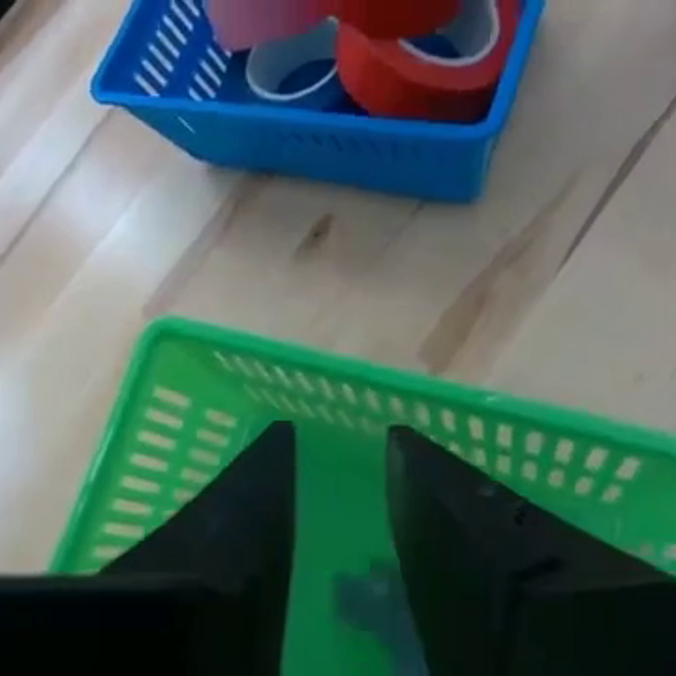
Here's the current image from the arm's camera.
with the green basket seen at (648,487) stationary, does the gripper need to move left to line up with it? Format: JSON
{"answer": false}
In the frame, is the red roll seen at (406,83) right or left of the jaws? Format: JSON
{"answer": "right"}
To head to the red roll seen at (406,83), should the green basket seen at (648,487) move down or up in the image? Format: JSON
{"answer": "up"}
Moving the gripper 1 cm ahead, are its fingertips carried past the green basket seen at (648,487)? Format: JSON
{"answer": false}
